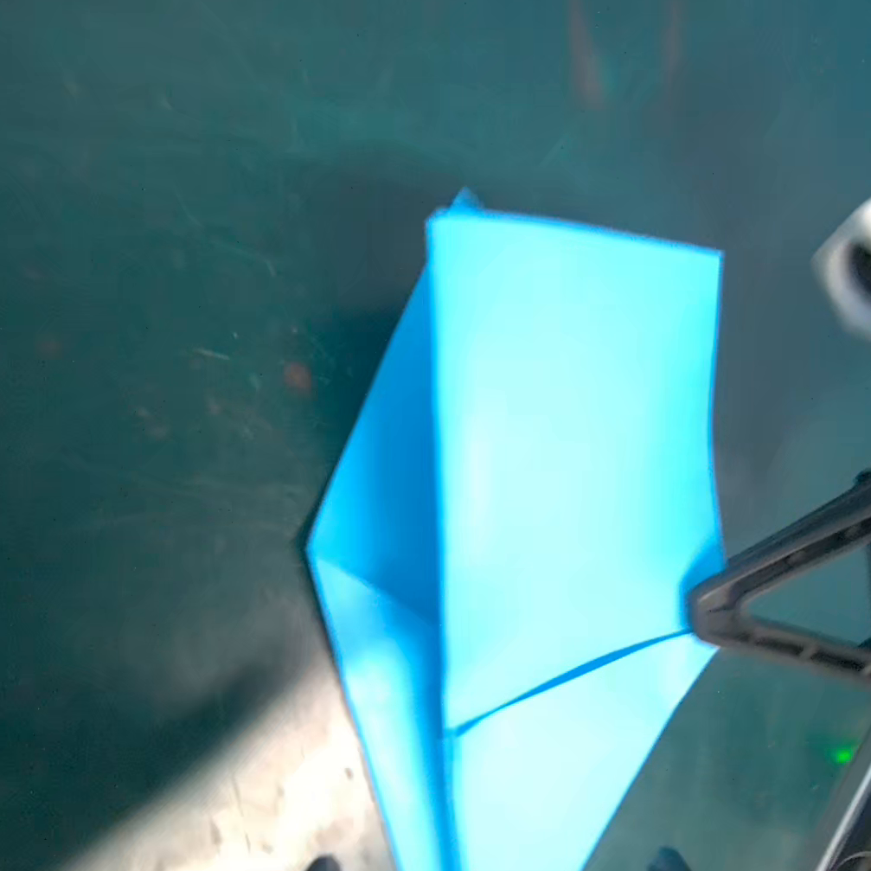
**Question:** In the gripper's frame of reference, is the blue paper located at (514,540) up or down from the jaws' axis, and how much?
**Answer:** The up/down move of the end effector in its own frame that lines it up with the blue paper located at (514,540) is 0.024 m up.

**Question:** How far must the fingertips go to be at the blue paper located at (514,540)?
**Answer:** Around 0.057 m to the blue paper located at (514,540).

